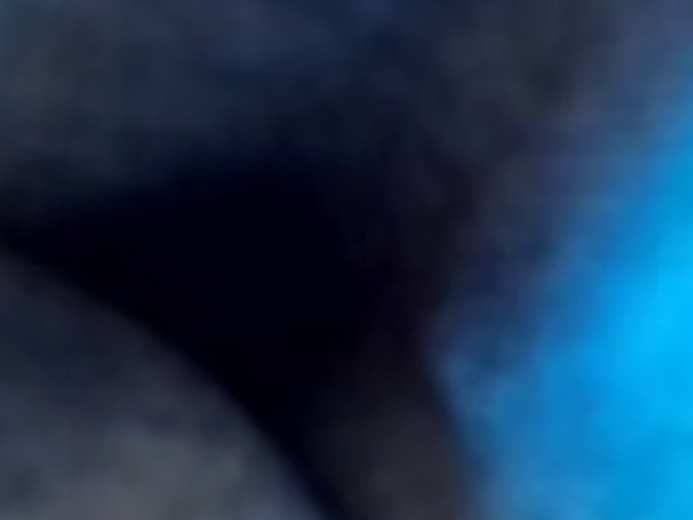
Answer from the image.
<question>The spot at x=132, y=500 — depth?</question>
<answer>~5.0 centimeters</answer>
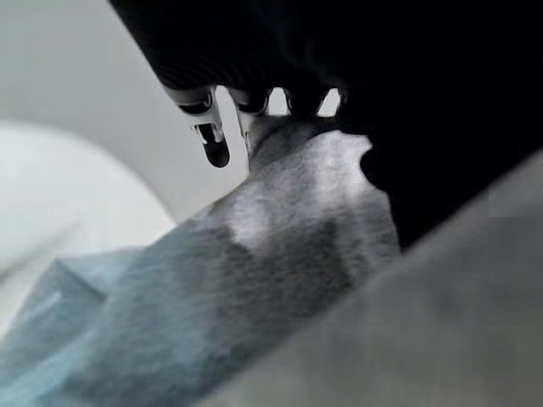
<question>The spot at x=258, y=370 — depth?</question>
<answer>~6.4 centimeters</answer>
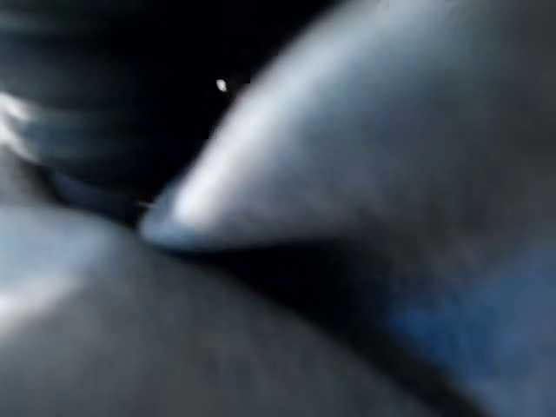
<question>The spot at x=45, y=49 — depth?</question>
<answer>~6.4 centimeters</answer>
